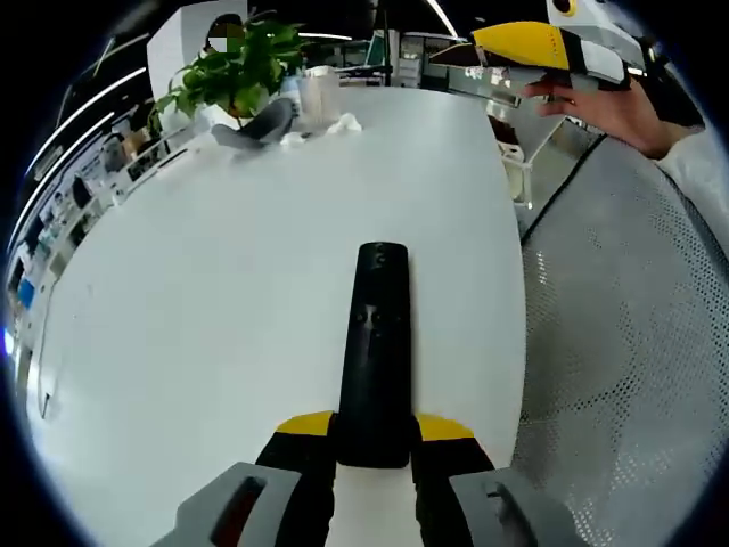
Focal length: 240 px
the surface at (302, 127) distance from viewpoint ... 0.39 m
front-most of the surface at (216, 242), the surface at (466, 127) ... The surface at (216, 242)
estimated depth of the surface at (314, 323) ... 0.16 m
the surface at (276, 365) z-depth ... 0.14 m
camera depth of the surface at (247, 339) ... 0.15 m
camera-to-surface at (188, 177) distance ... 0.35 m
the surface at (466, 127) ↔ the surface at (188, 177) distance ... 0.63 m
